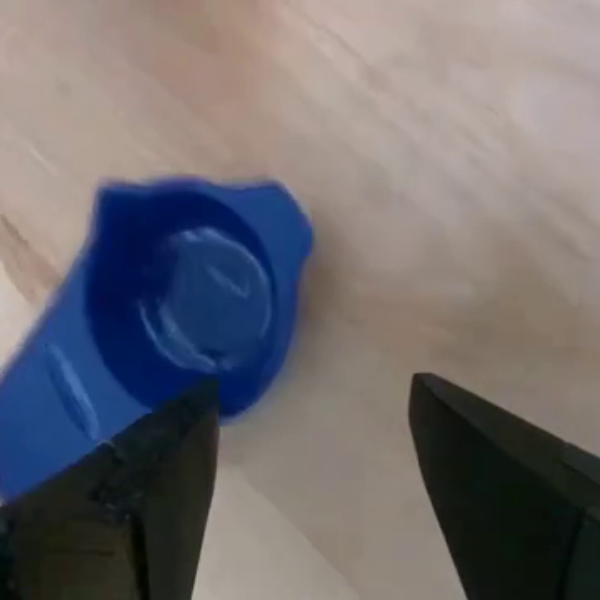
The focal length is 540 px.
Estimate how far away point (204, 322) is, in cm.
12.9
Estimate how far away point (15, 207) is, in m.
0.16
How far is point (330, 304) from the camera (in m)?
0.12
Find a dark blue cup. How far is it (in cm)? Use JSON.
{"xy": [170, 309], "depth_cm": 13.2}
